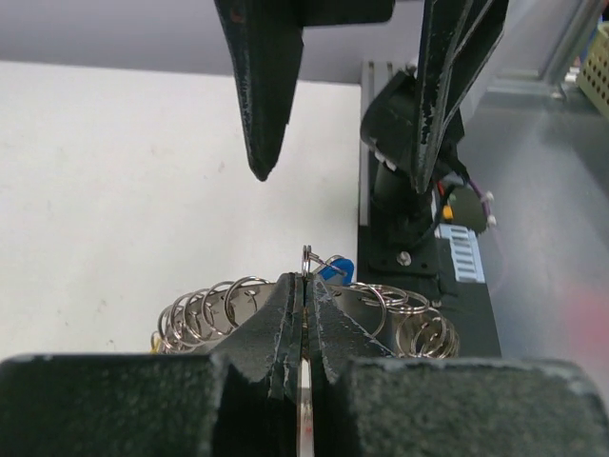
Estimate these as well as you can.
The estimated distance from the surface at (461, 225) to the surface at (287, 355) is 0.409 m.
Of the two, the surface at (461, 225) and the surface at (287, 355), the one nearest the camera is the surface at (287, 355).
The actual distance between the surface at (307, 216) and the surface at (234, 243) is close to 0.085 m.
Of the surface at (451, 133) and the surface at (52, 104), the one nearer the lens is the surface at (451, 133).
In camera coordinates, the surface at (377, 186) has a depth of 0.430 m.
